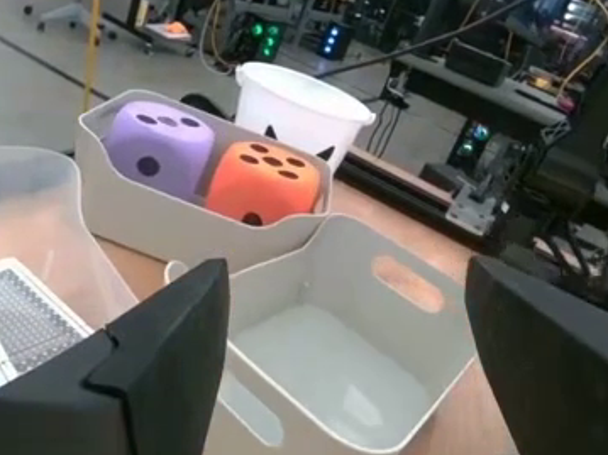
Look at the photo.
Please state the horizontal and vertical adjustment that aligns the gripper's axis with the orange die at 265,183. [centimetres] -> 3.3 cm left and 8.9 cm down
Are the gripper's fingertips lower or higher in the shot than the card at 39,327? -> higher
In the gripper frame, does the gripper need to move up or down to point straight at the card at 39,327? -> down
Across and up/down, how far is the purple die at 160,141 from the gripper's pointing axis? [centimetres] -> 11.3 cm left and 5.9 cm down
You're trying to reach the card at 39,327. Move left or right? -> left
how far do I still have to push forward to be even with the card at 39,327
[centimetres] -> 14.5 cm
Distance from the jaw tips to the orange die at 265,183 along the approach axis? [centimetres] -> 29.3 cm
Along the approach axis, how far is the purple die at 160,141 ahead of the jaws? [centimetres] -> 30.2 cm
